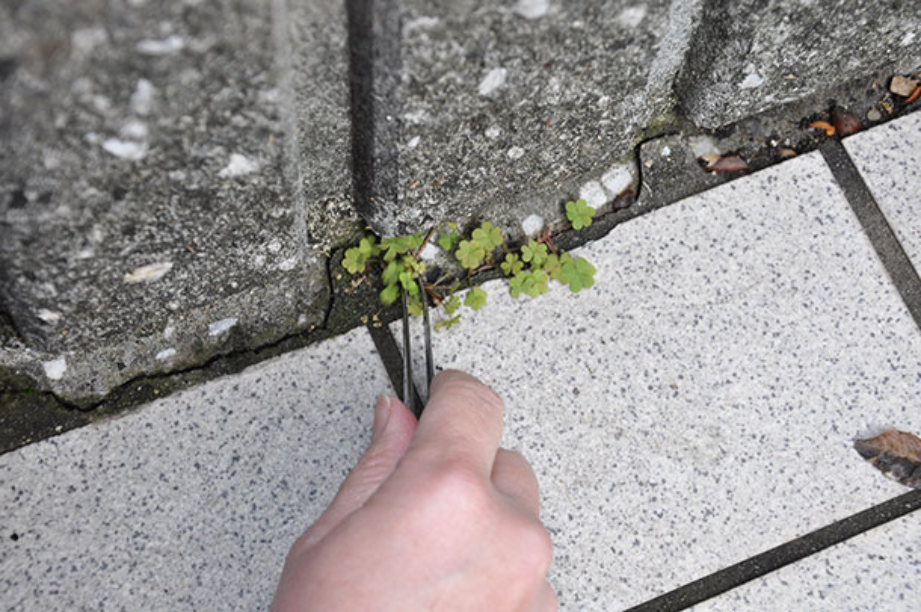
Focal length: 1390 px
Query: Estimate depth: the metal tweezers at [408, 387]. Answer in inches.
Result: It's about 20.0 inches away.
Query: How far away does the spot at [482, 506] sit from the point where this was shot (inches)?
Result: Roughly 17.0 inches from the viewpoint.
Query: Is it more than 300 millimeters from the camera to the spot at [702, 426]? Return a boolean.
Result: True
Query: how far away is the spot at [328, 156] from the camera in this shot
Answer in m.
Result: Estimated at 0.483 meters.
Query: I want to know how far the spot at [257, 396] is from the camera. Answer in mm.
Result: That's 510 millimeters.
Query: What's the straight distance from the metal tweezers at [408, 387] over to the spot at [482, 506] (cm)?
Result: The distance is about 8.7 centimeters.
